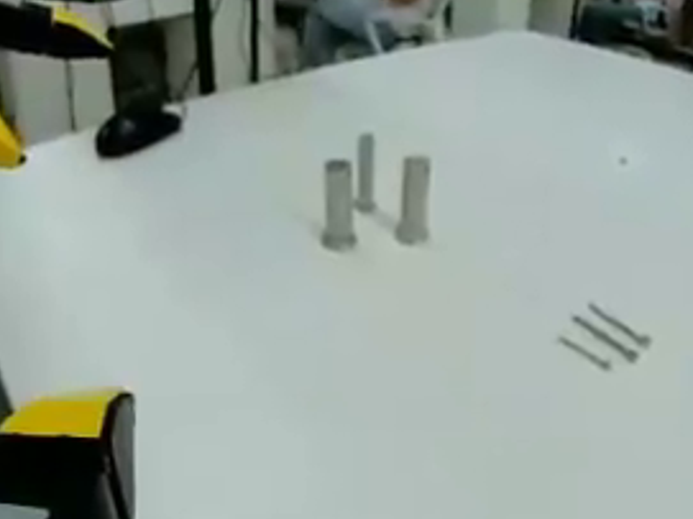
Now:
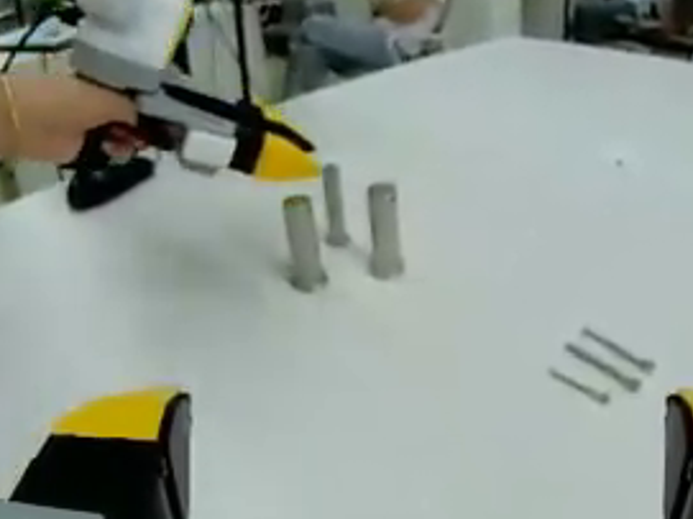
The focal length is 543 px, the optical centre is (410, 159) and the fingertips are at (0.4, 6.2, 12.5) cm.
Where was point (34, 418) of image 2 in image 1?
[68, 352]
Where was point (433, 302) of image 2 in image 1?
[452, 269]
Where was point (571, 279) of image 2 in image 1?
[577, 261]
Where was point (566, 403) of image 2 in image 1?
[573, 369]
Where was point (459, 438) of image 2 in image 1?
[478, 390]
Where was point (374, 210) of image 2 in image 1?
[407, 180]
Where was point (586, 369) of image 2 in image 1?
[591, 338]
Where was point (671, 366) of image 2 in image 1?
[664, 342]
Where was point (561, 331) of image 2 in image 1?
[569, 304]
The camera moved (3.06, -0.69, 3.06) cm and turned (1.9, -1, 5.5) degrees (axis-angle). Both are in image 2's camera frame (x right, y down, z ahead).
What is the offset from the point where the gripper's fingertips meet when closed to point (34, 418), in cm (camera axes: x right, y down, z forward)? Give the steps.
In image 1: (68, 352)
Lens distortion: too large to triangulate
Depth by eye: about 23.2 cm
Right of the camera: about -21.9 cm
Down from the camera: about 15.1 cm
Offset = (right, down, depth) - fingertips = (-21.9, 15.1, 23.2) - (0.4, 6.2, 12.5) = (-22.3, 8.9, 10.7) cm
Is that point where the fingertips would close? no
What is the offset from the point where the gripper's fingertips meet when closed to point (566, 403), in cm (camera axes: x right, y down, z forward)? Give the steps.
In image 1: (573, 369)
Lens distortion: significant, but it mostly cancels in the depth
With the camera's turn undone = (573, 369) rotated by (-1.9, 1, -5.5) degrees = (606, 374)
Shift in x = 606 - 566 = 40 px
Pixels from centre = 606 - 410 = 196 px
Depth = (focal length * move right - pixels from centre * move ahead) / shift = (543 * 3.06 - 196 * 3.06) / 40 = (1661.58 - 599.76) / 40 = 1061.82 / 40 = 26.5 cm
Right of the camera: about 8.5 cm
Down from the camera: about 13.3 cm
Offset = (right, down, depth) - fingertips = (8.5, 13.3, 26.5) - (0.4, 6.2, 12.5) = (8.1, 7.1, 14.0) cm
Is that point where the fingertips would close? no
